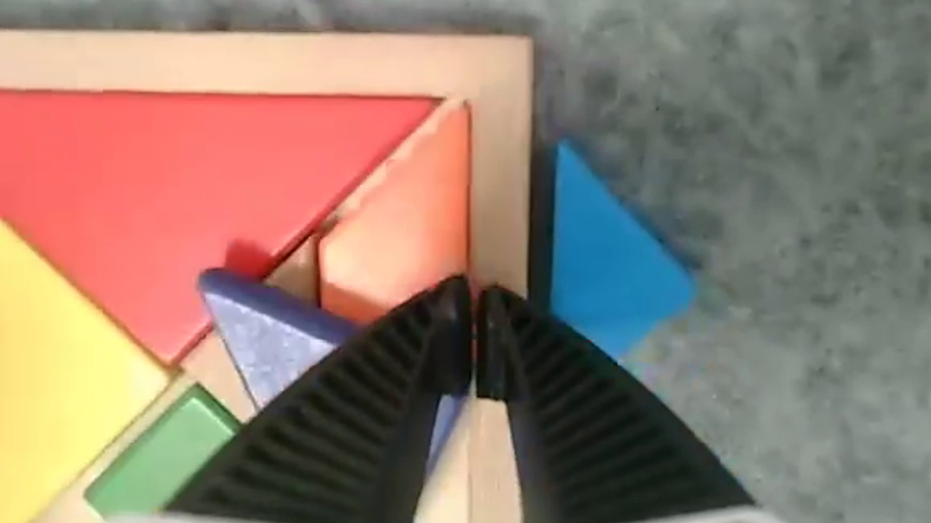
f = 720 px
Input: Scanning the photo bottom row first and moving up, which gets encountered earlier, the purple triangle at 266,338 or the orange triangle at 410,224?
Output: the purple triangle
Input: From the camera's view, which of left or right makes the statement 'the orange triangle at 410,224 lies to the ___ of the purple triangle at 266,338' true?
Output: right
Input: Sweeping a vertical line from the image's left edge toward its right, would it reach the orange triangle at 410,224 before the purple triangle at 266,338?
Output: no
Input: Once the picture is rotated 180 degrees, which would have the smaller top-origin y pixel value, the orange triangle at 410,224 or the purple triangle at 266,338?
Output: the purple triangle
